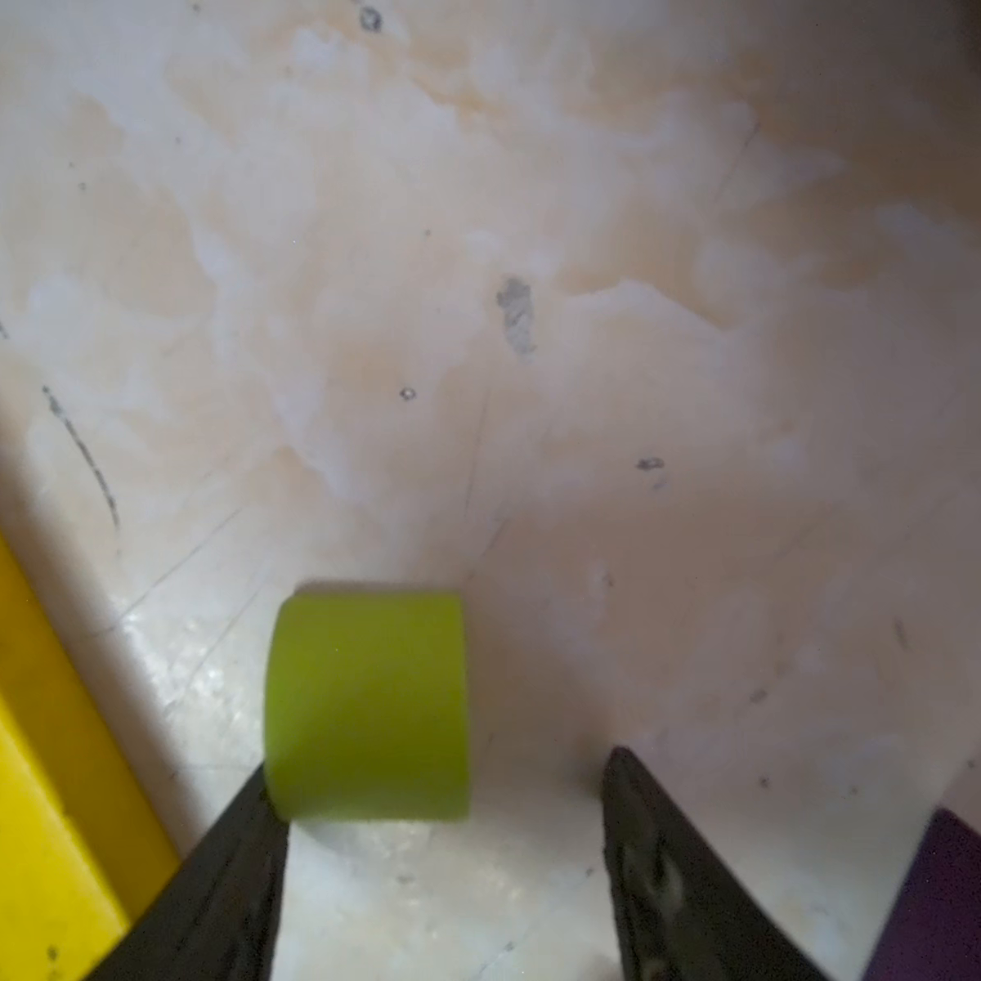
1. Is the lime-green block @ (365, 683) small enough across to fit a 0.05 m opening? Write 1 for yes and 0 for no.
1
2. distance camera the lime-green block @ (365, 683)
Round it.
8 cm.
